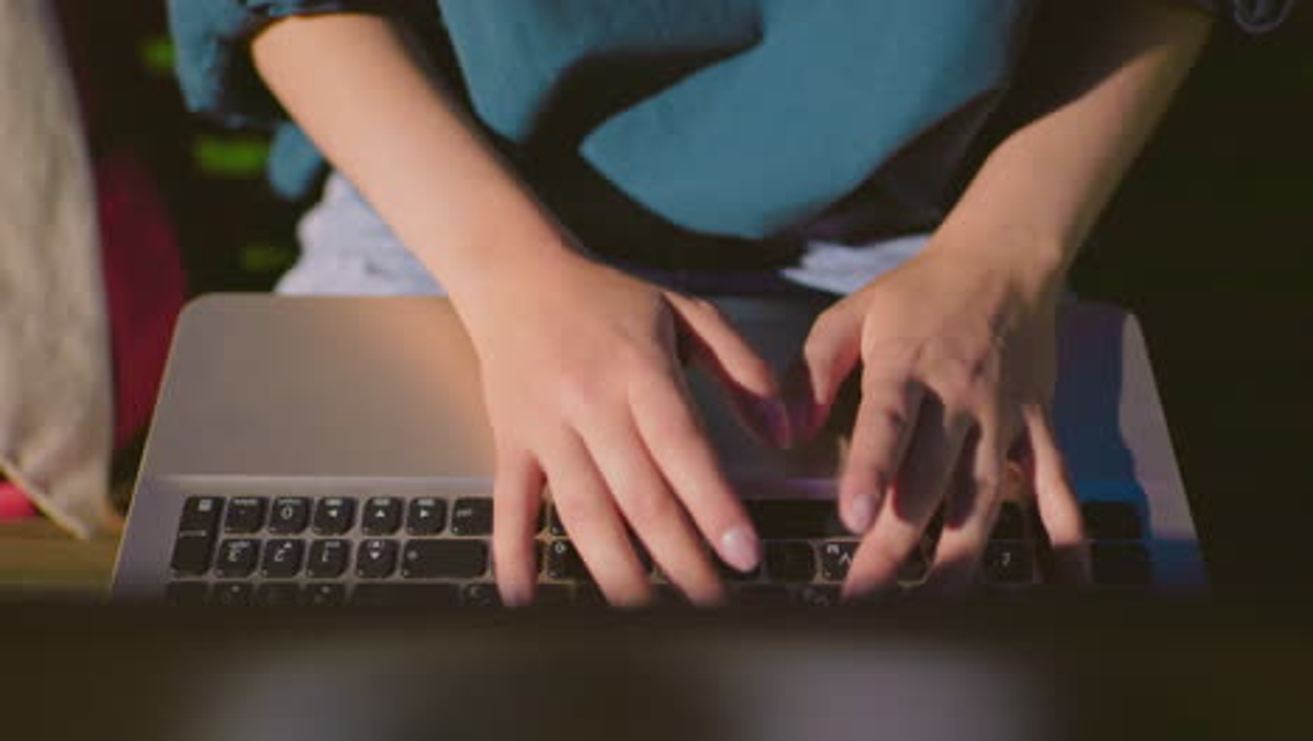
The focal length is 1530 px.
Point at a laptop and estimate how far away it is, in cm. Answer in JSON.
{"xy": [416, 456], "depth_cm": 45.4}
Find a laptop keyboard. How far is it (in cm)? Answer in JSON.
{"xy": [461, 548], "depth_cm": 44.0}
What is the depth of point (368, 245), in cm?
55.2
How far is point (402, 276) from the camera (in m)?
0.540
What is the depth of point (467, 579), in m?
0.436
